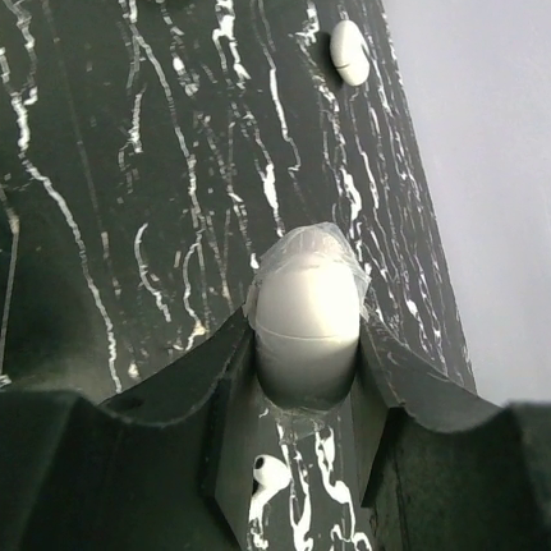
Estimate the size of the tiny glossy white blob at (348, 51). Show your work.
True span ≈ 5.5 cm
Edges: (344, 20), (354, 85)
Span in pixels = √((354 − 344)² + (85 − 20)²) = 66 px
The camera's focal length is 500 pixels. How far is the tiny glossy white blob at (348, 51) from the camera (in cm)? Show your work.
Distance = focal length × true span ÷ span in pixels = 500 × 5.5 ÷ 66 = 41.7 cm
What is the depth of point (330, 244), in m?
0.130
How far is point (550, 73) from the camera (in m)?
0.620
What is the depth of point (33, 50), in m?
0.171
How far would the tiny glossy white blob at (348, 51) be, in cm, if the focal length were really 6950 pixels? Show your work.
Distance = focal length × true span ÷ span in pixels = 6950 × 5.5 ÷ 66 = 579.2 cm
